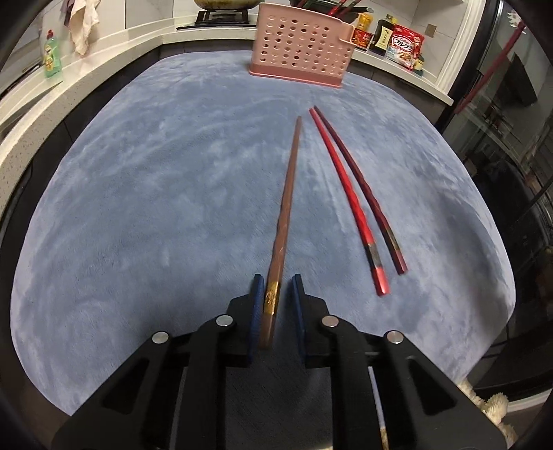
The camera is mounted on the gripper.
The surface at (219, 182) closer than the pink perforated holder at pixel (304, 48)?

Yep.

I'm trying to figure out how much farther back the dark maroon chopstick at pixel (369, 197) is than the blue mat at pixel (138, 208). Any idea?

4.5cm.

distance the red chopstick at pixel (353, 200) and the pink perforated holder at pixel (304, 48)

29.8cm.

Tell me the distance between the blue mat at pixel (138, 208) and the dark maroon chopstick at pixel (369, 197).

19.2cm.

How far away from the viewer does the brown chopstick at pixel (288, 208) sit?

15.6cm.

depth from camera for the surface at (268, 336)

10.7cm.

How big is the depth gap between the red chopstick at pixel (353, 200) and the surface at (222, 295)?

5.4cm.

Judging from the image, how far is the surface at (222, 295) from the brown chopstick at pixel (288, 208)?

7.8cm.

